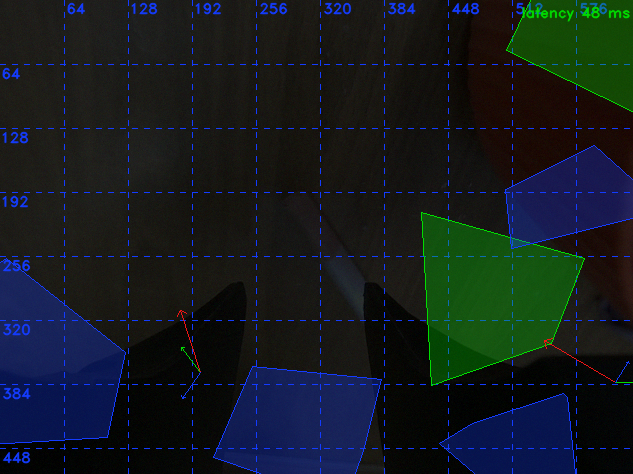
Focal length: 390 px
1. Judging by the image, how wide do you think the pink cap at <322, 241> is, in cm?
1.1
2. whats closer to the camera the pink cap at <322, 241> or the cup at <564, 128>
cup
